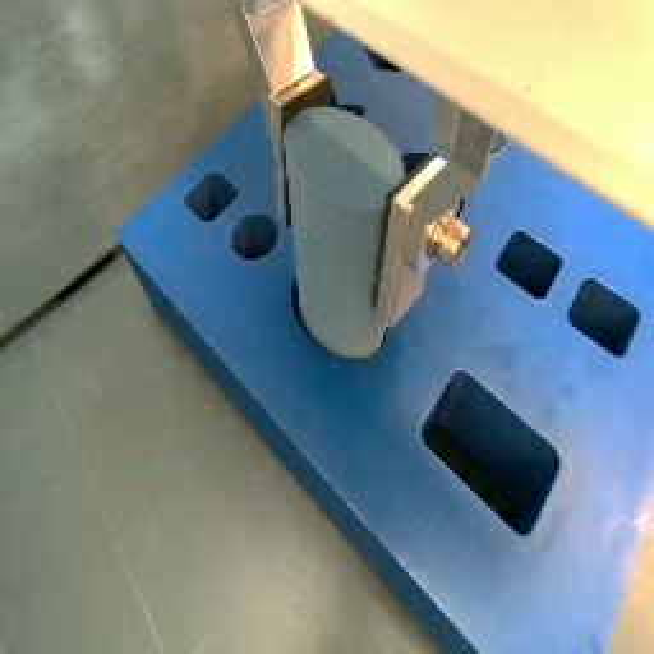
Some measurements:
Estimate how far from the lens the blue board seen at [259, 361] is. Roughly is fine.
Roughly 16 centimetres
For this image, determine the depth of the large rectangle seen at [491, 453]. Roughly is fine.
Roughly 16 centimetres
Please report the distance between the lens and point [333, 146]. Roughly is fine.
Roughly 12 centimetres
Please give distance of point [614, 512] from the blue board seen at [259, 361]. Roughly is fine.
Roughly 13 centimetres
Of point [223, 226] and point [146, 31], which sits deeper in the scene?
Point [146, 31]
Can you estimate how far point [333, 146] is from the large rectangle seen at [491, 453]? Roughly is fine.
Roughly 11 centimetres
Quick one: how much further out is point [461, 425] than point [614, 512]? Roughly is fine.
Roughly 4 centimetres
